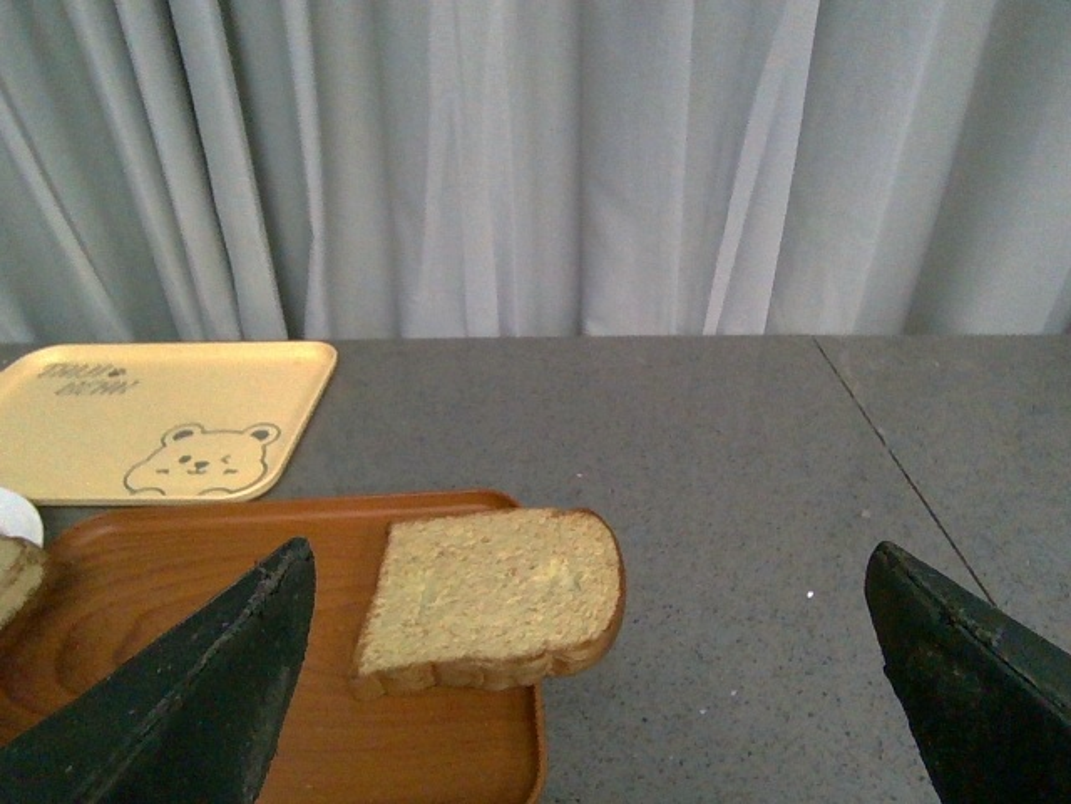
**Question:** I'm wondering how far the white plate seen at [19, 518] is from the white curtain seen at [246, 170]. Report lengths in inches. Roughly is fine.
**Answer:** about 13 inches

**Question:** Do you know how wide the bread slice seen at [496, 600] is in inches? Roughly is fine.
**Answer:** about 6 inches

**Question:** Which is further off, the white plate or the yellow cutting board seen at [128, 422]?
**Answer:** the yellow cutting board

